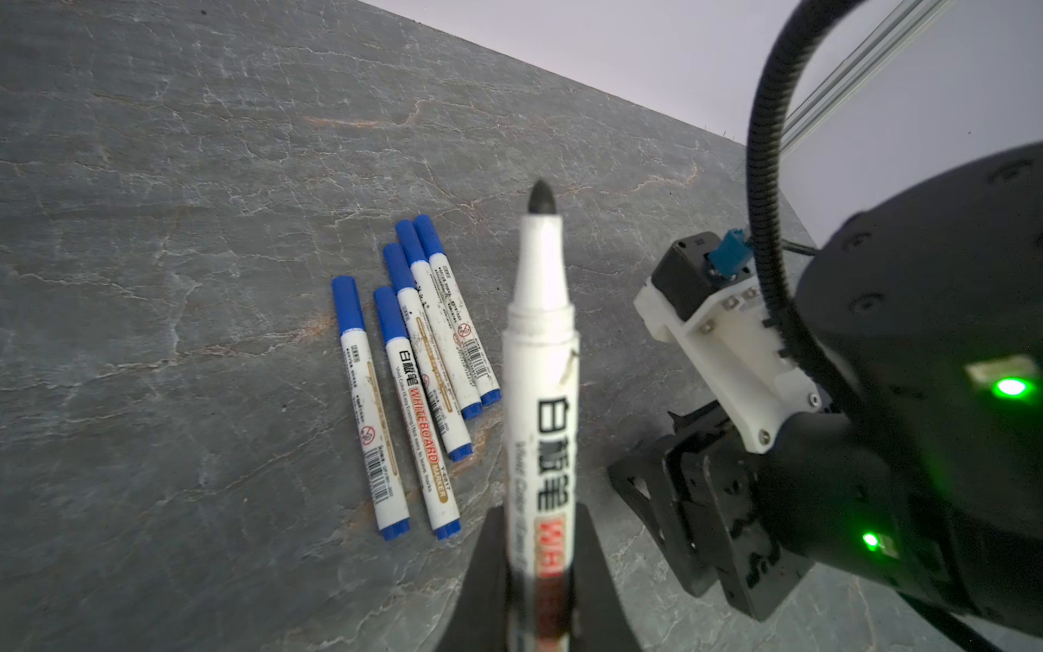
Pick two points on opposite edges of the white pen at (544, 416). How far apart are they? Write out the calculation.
True size ≈ 1.2 cm
Opposite edges: (504, 416), (578, 416)
Size in the image = 578 - 504 = 74 px
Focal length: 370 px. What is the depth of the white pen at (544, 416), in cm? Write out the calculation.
Distance = focal length · true size / size in the image = 370 · 1.2 / 74 = 6.0 cm
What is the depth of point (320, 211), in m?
0.247
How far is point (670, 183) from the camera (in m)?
0.471
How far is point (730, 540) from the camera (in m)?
0.145
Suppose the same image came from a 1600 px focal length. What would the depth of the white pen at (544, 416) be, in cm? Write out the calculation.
Distance = focal length · true size / size in the image = 1600 · 1.2 / 74 = 25.9 cm
